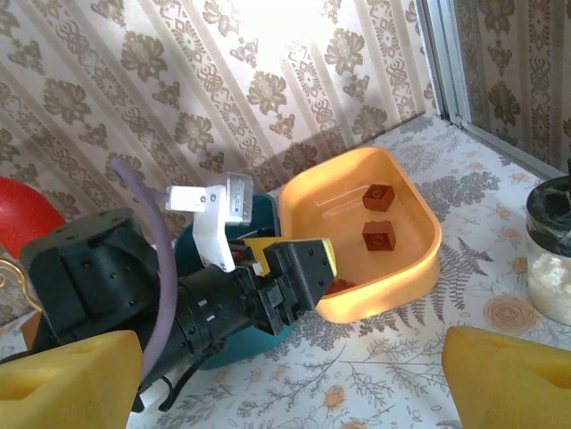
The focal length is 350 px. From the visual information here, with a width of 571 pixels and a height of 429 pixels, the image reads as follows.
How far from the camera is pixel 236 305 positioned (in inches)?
10.49

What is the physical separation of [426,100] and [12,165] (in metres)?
0.719

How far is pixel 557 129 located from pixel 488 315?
0.270 metres

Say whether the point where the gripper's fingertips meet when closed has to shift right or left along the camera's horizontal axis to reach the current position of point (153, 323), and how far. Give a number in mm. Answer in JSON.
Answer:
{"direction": "left", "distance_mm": 85}

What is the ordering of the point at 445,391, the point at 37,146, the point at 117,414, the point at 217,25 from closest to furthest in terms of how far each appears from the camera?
1. the point at 117,414
2. the point at 445,391
3. the point at 217,25
4. the point at 37,146

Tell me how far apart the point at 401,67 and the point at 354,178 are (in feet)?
0.752

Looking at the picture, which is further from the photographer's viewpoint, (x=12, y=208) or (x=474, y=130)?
(x=474, y=130)

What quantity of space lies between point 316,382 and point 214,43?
1.575ft

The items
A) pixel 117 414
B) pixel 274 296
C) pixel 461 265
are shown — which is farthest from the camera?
pixel 461 265

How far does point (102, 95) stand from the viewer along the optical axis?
0.533m

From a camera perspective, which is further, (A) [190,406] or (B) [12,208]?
(B) [12,208]

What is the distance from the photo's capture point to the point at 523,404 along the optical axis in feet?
0.210

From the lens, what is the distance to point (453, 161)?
0.493 meters

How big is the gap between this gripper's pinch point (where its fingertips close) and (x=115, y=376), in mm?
44

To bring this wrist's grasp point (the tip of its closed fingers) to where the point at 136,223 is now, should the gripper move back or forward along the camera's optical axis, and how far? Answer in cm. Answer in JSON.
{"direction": "forward", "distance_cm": 12.8}

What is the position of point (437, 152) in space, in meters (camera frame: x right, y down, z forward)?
(0.225, -0.093, 0.523)

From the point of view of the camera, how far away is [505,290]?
32.5 centimetres

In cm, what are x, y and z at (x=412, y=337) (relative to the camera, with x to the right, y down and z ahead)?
(11.9, 11.7, 33.1)

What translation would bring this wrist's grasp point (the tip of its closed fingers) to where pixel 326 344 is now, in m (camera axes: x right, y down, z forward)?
(0.039, 0.101, 0.272)

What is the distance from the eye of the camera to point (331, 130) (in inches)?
24.80

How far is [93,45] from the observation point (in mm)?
494

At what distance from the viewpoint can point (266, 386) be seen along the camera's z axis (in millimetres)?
359

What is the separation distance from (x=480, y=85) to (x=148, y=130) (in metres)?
0.539

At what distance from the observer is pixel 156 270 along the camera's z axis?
0.730 feet

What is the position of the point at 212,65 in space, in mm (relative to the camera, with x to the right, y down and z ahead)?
(-117, -230, 538)

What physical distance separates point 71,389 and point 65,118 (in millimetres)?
597
